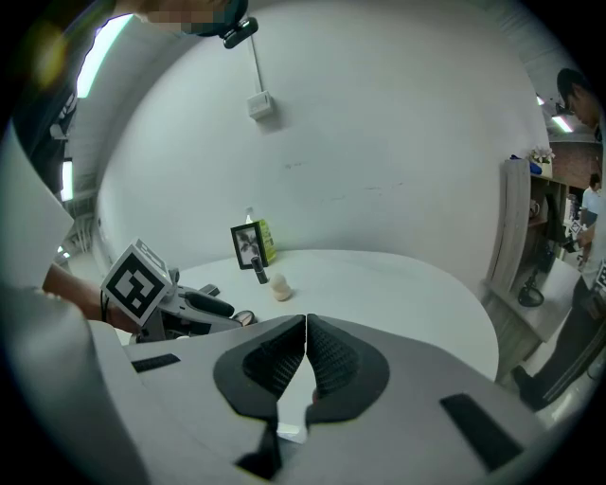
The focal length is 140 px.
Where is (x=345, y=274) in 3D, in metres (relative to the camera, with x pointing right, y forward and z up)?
(0.093, 0.337, -0.076)

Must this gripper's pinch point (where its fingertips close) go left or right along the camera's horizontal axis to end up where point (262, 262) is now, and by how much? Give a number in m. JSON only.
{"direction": "left", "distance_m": 0.141}

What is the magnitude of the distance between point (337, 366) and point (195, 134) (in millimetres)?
927

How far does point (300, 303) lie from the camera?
27.2 centimetres

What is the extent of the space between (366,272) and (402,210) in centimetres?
31.7

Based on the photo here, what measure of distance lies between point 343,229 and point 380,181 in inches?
8.70

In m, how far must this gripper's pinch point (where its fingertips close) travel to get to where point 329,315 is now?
0.147

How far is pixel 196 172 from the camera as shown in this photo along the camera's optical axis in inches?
22.09

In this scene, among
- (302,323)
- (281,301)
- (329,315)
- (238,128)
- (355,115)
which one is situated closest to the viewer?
(302,323)

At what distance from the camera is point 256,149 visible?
487 mm

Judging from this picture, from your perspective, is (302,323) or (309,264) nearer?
(302,323)

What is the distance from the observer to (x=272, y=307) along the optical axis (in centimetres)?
27.7

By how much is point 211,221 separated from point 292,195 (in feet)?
1.426

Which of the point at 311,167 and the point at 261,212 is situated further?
the point at 261,212

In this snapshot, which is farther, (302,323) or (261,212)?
(261,212)

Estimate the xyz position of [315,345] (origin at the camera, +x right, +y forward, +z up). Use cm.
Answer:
(0.6, 8.4, -6.9)

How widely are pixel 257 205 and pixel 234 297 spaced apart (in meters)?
0.376

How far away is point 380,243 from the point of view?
51.8cm

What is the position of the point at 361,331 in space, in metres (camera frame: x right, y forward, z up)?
(0.033, 0.076, -0.053)

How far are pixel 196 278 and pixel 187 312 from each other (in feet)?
1.499

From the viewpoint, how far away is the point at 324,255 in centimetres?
46.4

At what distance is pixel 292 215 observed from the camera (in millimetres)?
550

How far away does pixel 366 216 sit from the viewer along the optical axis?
1.635 feet

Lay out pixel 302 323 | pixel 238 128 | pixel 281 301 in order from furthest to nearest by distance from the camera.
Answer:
pixel 238 128 → pixel 281 301 → pixel 302 323

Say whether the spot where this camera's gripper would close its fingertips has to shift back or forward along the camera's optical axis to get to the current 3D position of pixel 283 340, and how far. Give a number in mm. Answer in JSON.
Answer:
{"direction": "back", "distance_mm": 31}

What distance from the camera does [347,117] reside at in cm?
39.7

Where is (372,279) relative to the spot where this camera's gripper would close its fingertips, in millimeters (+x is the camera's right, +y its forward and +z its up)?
(150, 185, -27)
